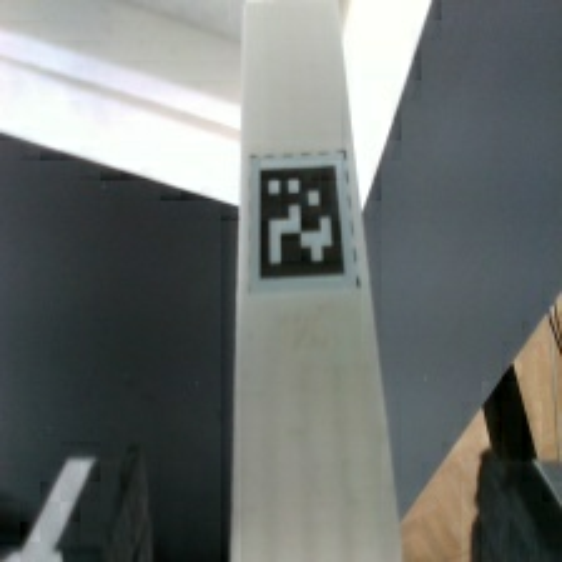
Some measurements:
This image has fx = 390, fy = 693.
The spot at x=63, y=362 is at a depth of 27.8 cm.
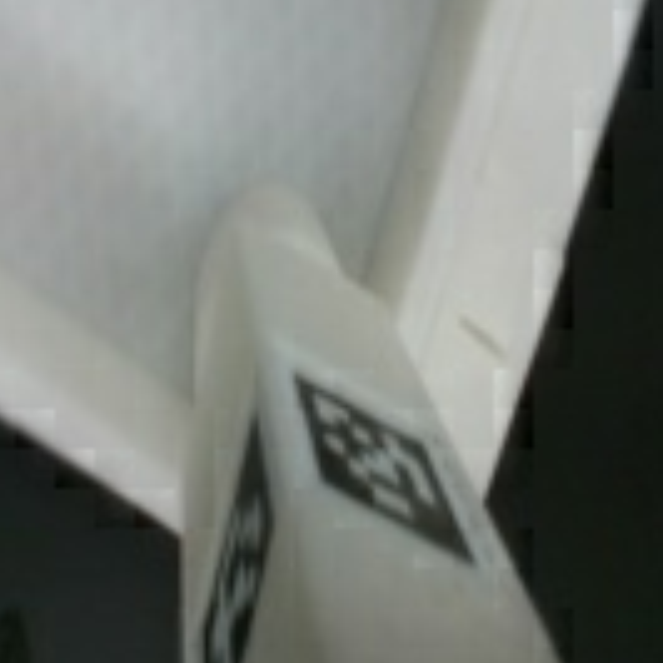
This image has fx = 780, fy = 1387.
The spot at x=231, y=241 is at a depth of 14.9 cm.
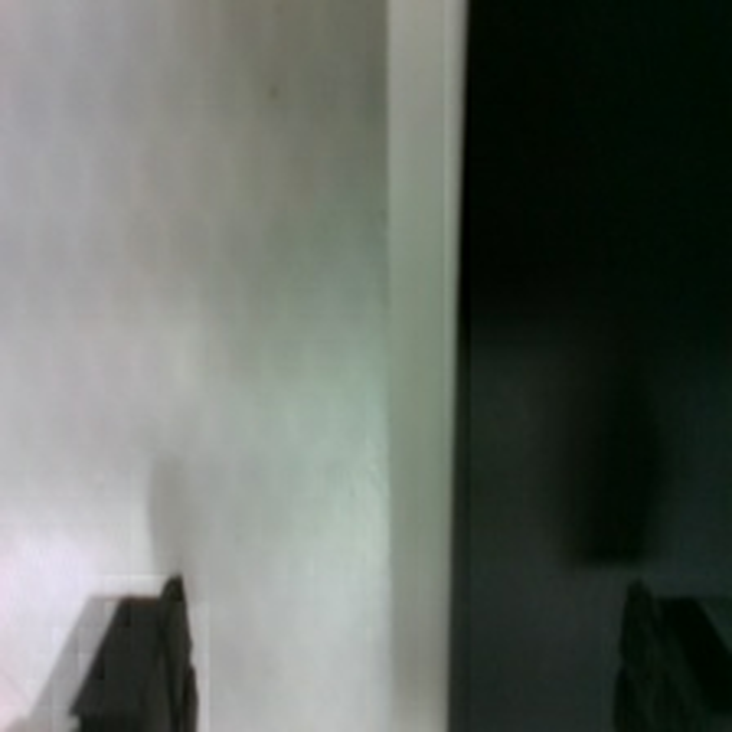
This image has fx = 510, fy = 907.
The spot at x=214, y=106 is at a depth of 7.8 cm.
